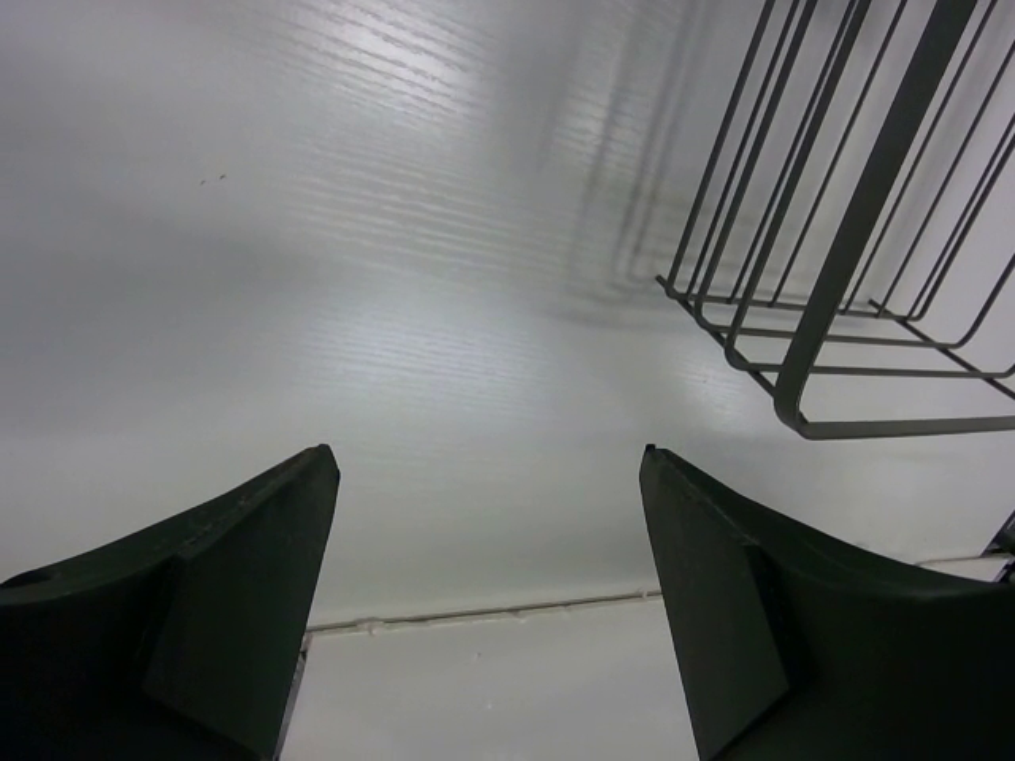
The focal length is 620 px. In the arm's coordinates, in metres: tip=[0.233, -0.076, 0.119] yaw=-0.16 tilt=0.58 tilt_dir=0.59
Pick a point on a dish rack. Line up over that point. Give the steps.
Dish rack: at (844, 268)
Spot straight below the gripper: (363, 302)
Gap right in the picture ≈ 0.118 m
Gap up in the picture ≈ 0.029 m
Picture right, in the arm's axes = (cos(yaw), sin(yaw)) = (cos(-0.16), sin(-0.16)) = (0.987, -0.159)
Picture up, in the arm's axes = (-sin(yaw), cos(yaw)) = (0.159, 0.987)
Move = gap right · picture right + gap up · picture up = 0.118 · (0.987, -0.159) + 0.029 · (0.159, 0.987) = (0.121, 0.010) m
Target = tip + move = (0.233, -0.076) + (0.121, 0.010) = (0.354, -0.066) m
Distance to move = √(0.121² + 0.010²) = 0.121 m
Lined up to begin with (within 0.02 m)? 0.121 ≥ 0.02, so no
